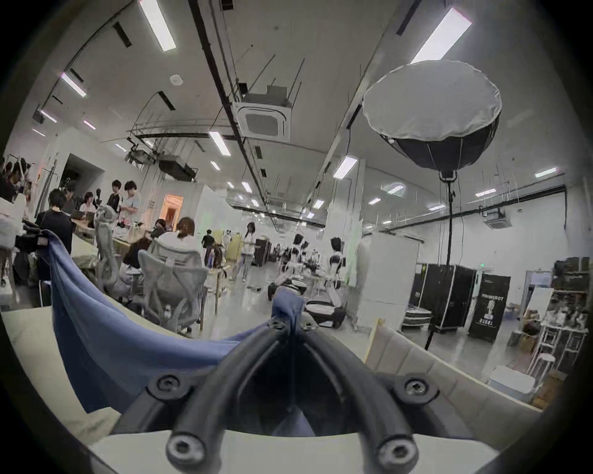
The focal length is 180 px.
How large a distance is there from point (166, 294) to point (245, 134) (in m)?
3.266

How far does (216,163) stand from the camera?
6.910 metres

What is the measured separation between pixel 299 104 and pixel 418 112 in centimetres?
455.5

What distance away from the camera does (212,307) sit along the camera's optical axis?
8.128 feet

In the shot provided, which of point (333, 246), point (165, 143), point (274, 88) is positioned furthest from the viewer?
point (165, 143)

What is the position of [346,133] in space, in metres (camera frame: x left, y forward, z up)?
(-1.507, 4.609, 3.169)

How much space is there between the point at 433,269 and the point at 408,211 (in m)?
4.487

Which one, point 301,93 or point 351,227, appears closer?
point 301,93

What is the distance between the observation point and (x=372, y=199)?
6.713m

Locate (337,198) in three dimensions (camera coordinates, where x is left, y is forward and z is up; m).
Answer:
(-1.456, 6.001, 1.357)

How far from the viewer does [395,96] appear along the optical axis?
0.621m

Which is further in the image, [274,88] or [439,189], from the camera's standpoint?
[439,189]

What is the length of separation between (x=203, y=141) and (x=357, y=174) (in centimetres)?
621.4

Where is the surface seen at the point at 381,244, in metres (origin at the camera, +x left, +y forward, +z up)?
(-1.485, 2.827, -0.127)

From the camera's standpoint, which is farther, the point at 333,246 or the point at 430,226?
the point at 430,226

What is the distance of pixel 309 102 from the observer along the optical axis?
147.70 inches

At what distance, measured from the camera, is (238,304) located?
295.6 cm

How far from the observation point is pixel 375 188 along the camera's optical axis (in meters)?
6.519

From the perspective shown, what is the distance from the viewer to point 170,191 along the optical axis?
5991 millimetres

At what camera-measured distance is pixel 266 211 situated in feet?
25.971

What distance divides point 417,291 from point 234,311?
4135mm

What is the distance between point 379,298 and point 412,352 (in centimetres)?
244.3

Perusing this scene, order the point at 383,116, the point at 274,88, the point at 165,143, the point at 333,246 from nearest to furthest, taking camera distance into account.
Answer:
the point at 383,116 → the point at 333,246 → the point at 274,88 → the point at 165,143
